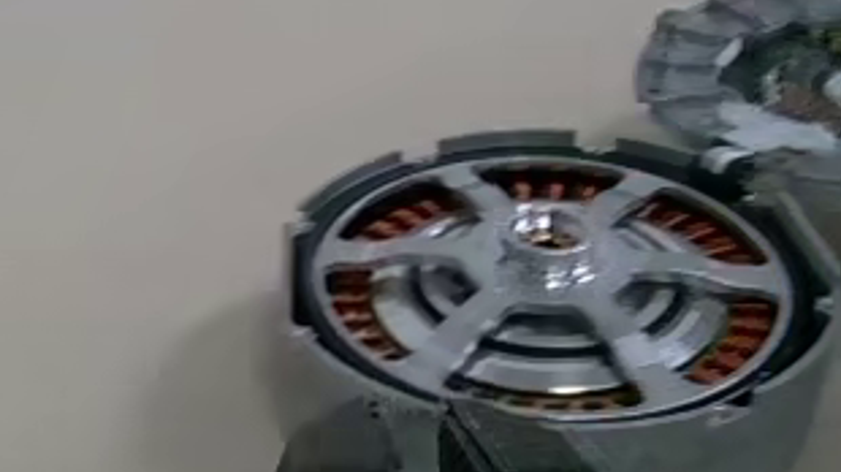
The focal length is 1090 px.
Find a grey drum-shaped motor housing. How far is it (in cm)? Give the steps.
Pixel: (636, 302)
Endpoints: (291, 315), (829, 353)
Size in pixels = √((829 - 291)² + (353 - 315)²) = 539 px
Real size ≈ 8.9 cm
Distance from the camera = focal length · real size / size in pixels = 1090 · 8.9 / 539 = 18.0 cm
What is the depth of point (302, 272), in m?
0.20
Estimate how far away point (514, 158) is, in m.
0.22
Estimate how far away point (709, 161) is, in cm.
20.2
